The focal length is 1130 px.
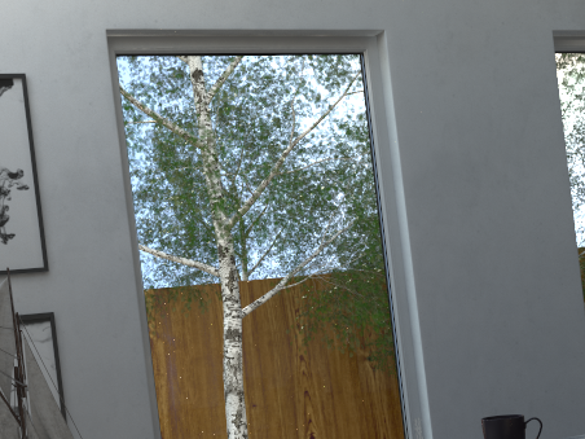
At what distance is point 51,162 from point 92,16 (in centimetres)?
47

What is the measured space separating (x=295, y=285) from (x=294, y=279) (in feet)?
0.07

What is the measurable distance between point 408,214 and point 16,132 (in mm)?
1340

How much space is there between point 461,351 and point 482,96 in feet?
2.92

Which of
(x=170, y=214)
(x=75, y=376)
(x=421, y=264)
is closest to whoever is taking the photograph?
(x=75, y=376)

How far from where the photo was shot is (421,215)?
389 cm

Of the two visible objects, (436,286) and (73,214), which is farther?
(436,286)

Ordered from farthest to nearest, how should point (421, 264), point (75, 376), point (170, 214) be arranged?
point (421, 264) > point (170, 214) > point (75, 376)

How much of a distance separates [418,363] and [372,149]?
74cm

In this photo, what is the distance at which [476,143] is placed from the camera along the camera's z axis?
13.2 feet

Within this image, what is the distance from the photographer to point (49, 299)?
129 inches

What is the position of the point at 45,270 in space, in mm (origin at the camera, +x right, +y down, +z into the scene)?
(-722, 146, 3272)

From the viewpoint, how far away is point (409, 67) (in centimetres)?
395

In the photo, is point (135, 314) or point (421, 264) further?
point (421, 264)

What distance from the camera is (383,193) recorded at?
12.8 feet

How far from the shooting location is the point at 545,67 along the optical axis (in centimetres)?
420

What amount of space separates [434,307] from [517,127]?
733 mm

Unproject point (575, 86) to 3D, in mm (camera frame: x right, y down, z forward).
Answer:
(1039, -480, 4352)

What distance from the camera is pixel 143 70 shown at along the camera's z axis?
11.8ft

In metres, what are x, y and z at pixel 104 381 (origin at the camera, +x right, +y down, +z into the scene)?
(-0.57, 0.48, 3.31)

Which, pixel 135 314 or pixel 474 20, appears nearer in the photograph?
pixel 135 314

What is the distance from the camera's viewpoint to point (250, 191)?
3719 millimetres

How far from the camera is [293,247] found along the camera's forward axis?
3759 millimetres
